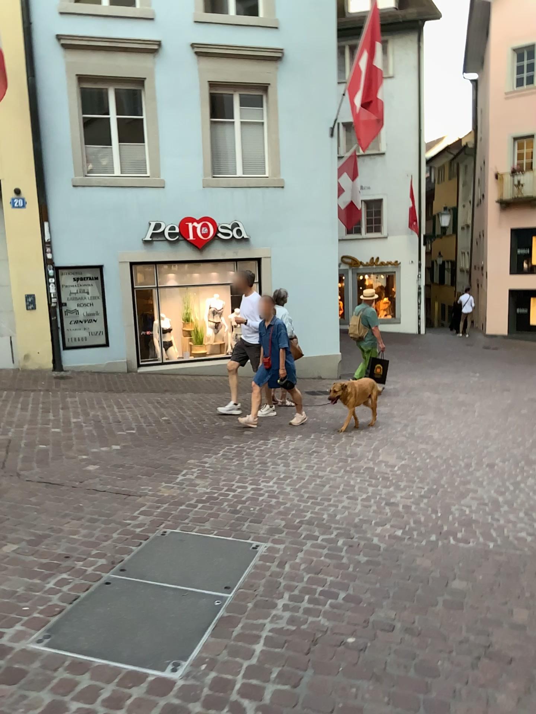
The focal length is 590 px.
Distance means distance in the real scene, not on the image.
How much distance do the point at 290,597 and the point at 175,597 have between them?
53cm

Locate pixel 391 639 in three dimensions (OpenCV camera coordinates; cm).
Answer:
(52, 121, 248)

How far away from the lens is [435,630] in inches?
101

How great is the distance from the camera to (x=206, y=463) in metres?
4.86

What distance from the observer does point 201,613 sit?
259cm

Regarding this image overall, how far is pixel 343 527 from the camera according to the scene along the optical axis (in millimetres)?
3705

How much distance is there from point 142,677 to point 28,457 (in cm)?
292

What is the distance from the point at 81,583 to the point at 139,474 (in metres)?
1.67

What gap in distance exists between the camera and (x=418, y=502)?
427 cm

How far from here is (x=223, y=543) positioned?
10.9 feet

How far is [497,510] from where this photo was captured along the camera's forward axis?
13.8 feet

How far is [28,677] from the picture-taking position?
209 centimetres

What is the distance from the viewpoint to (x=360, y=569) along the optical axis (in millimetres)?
3123

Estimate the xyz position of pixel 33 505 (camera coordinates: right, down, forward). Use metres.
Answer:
(-1.45, 0.97, 3.70)

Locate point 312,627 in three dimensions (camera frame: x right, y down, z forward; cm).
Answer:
(19, 118, 252)
